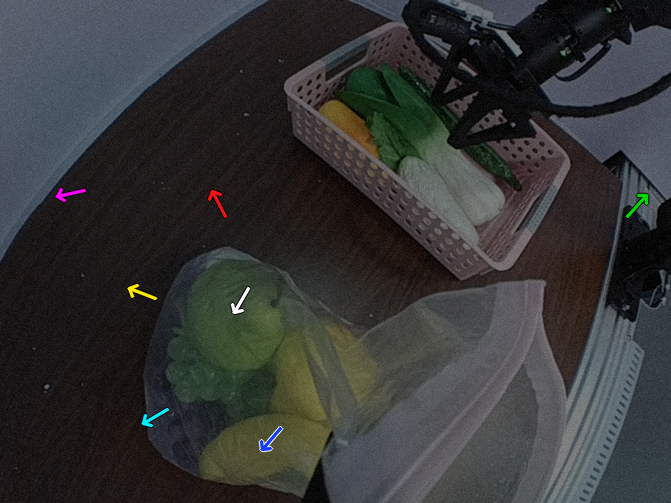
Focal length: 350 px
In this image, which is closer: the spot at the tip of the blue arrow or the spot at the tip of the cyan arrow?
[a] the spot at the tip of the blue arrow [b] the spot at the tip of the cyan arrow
a
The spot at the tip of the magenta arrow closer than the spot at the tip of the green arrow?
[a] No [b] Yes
b
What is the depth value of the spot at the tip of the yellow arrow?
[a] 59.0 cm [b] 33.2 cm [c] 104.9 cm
b
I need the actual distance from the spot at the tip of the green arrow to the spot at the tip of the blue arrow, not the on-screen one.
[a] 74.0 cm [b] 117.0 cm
a
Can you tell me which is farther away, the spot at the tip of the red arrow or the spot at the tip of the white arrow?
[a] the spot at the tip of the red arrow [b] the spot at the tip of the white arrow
a
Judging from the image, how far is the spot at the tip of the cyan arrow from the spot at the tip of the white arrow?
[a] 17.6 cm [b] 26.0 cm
b
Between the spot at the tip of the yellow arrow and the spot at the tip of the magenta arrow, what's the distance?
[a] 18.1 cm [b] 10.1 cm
a
